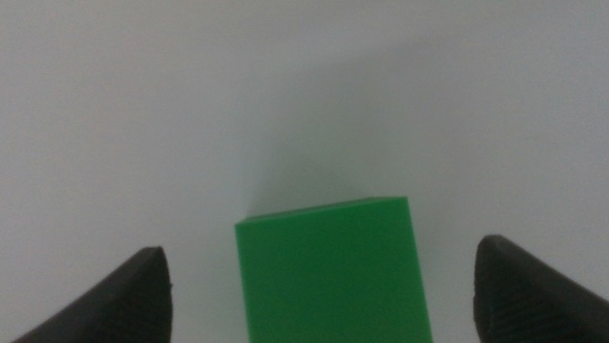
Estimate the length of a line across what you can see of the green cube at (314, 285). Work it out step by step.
Real size ~ 4.9 cm
Edge pixels: (243, 295), (420, 272)
Size in the image = sqrt((420 - 243)**2 + (295 - 272)**2) = 178 px
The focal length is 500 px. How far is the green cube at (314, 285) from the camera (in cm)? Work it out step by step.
Depth = focal length * real size / size in the image = 500 * 4.9 / 178 = 13.8 cm
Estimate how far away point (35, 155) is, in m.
0.182
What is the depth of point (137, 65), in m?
0.189
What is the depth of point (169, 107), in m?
0.188
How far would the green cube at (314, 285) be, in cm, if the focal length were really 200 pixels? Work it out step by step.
Depth = focal length * real size / size in the image = 200 * 4.9 / 178 = 5.5 cm
